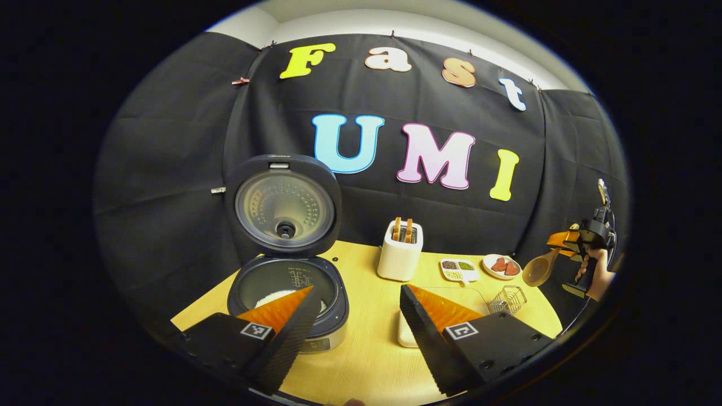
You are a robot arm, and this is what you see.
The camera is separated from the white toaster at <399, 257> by 527 millimetres.
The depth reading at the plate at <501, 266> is 567 millimetres.
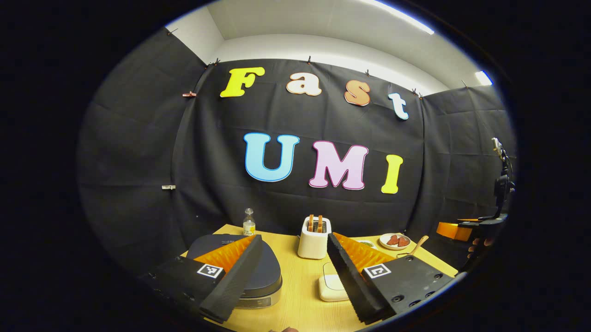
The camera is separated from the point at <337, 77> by 839 millimetres.
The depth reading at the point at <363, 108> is 838 millimetres.
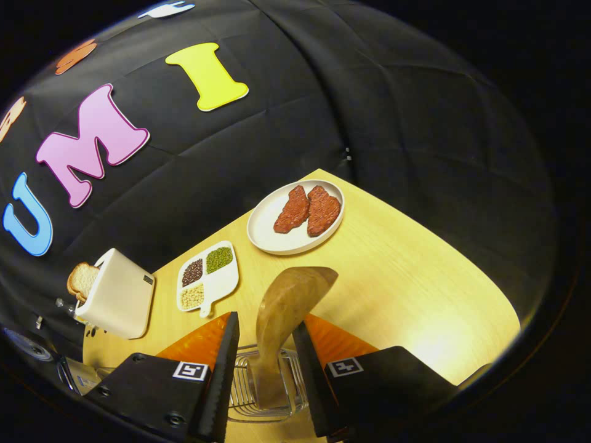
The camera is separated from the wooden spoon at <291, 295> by 89 millimetres.
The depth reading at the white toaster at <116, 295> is 261 millimetres.
